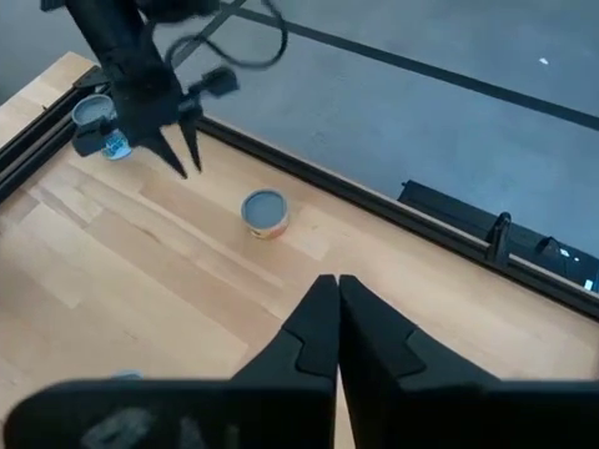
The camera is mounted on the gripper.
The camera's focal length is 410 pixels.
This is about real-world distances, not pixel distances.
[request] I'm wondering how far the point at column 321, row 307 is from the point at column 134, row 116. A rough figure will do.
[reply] 37 cm
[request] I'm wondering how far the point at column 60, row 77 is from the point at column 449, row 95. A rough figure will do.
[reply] 155 cm
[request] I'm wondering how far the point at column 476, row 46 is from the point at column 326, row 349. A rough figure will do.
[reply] 221 cm
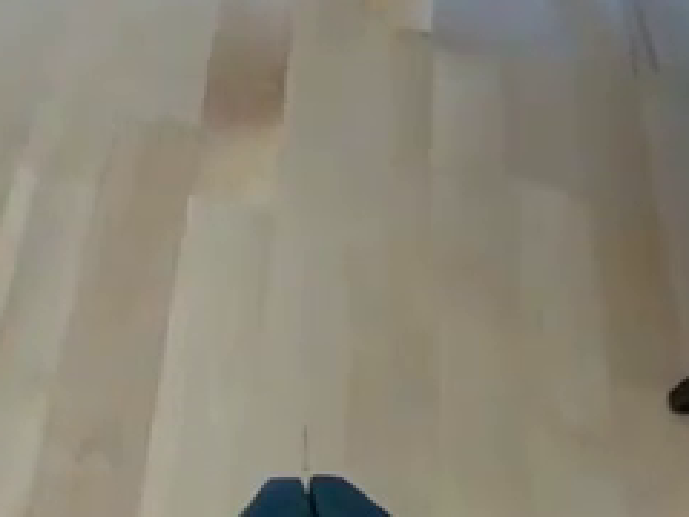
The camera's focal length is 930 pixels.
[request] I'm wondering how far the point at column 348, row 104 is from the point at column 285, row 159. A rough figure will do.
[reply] 7 cm
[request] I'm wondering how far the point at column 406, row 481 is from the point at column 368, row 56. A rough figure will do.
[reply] 29 cm
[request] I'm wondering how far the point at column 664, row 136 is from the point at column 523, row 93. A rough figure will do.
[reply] 10 cm
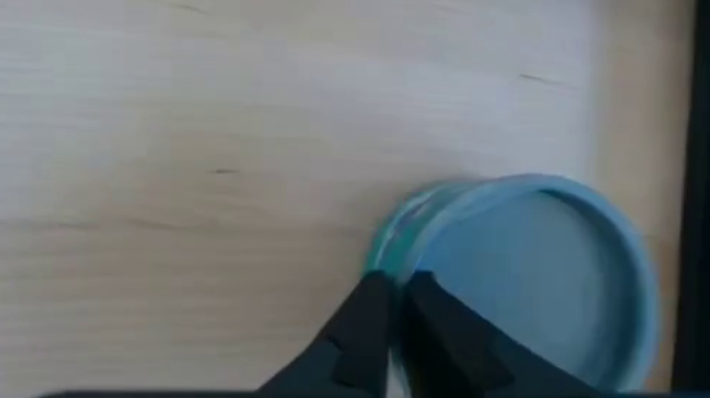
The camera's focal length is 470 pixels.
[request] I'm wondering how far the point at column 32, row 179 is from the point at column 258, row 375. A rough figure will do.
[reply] 7 cm
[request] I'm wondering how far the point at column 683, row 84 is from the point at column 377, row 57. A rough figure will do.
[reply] 11 cm
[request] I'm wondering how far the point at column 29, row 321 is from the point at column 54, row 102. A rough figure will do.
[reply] 5 cm
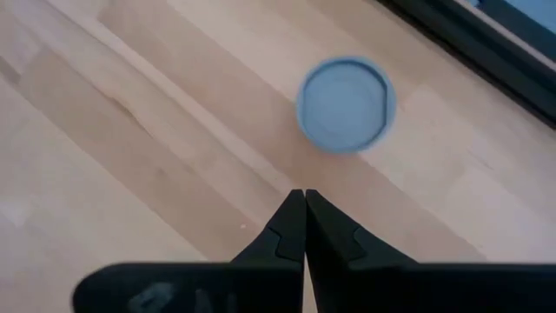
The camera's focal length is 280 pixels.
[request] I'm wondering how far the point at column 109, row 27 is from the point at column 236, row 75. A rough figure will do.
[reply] 12 cm
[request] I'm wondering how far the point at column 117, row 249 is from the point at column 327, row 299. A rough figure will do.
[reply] 23 cm
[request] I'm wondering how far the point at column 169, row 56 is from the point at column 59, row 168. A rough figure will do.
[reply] 14 cm
